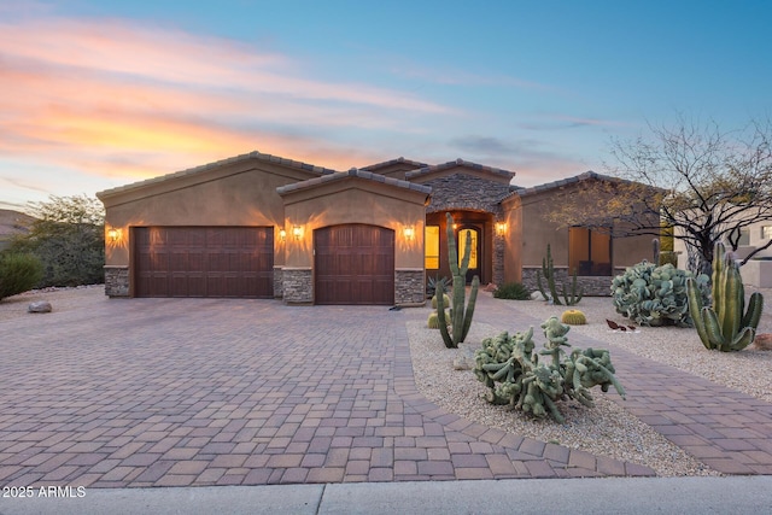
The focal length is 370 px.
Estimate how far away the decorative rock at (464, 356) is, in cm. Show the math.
Edges: (463, 343), (463, 370)
Actual size: about 39.8 cm
Size in pixels = 370 - 343 = 27 px
Distance from the camera = focal length * actual size / size in pixels = 370 * 39.8 / 27 = 545.4 cm
